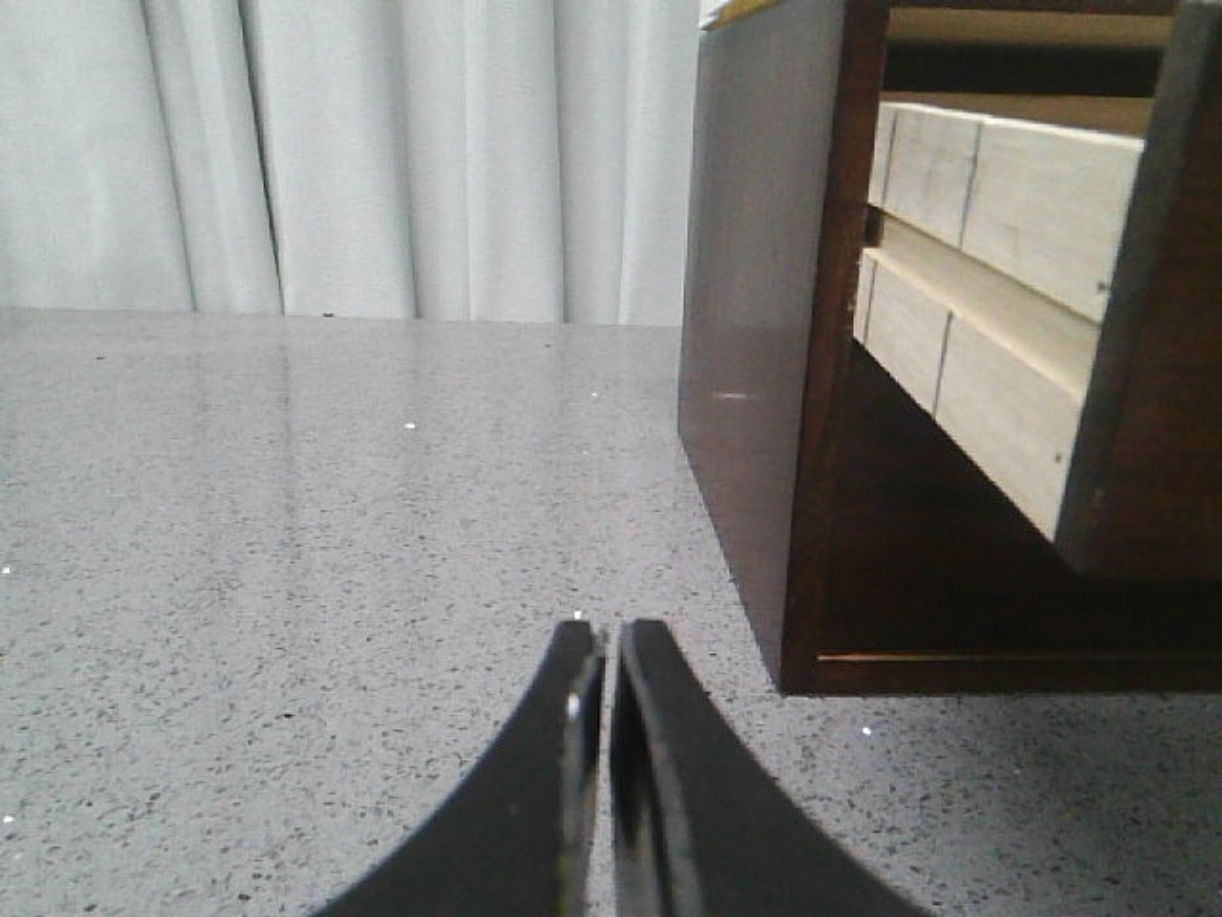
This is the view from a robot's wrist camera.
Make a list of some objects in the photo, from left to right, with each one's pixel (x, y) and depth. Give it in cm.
- white curtain: [434, 159]; 74.8 cm
- light wooden block: [867, 268]; 24.6 cm
- dark brown wooden shelf: [867, 553]; 28.0 cm
- light wooden block: [907, 325]; 21.9 cm
- light wooden block: [932, 151]; 20.6 cm
- light wooden block: [1014, 423]; 16.4 cm
- light wooden block: [1047, 209]; 15.4 cm

